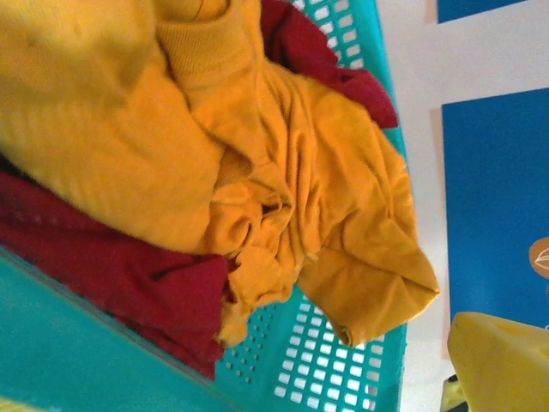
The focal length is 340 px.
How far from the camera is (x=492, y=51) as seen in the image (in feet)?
1.472

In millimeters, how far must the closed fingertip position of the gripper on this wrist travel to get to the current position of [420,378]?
623

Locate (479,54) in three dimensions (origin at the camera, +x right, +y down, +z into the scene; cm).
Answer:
(28.0, -20.6, 45.6)

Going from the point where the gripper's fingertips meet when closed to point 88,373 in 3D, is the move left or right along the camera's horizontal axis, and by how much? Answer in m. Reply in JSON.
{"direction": "left", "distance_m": 0.048}

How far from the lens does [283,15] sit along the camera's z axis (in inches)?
9.10

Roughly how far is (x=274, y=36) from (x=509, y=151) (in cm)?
40.1

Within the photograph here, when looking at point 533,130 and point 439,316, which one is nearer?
point 533,130

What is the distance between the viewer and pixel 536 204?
0.462m

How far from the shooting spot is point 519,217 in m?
0.474

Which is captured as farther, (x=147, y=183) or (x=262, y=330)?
(x=262, y=330)

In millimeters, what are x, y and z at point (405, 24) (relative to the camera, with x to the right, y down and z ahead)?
(191, -265, 490)

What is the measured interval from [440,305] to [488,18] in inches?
16.80

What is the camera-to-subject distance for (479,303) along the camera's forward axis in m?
0.522

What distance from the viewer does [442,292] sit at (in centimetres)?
54.4

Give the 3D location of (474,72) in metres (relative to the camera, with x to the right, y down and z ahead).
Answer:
(0.277, -0.184, 0.463)

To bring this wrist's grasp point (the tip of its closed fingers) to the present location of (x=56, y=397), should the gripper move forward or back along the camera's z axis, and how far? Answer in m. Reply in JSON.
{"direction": "back", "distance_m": 0.022}

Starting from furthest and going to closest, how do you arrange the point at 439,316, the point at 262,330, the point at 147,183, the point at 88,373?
the point at 439,316 → the point at 262,330 → the point at 147,183 → the point at 88,373

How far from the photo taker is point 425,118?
0.503 meters

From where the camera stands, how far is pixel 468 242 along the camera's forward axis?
510 mm

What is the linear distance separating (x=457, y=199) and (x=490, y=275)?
126 mm

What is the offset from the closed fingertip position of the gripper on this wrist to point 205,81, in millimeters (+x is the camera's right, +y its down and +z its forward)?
(-31, -87, 49)

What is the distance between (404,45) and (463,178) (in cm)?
21.6

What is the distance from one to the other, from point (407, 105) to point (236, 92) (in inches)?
16.96

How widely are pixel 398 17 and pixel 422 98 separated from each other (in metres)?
0.123

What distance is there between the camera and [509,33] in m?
0.437

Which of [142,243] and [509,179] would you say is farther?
[509,179]

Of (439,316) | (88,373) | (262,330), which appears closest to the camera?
(88,373)
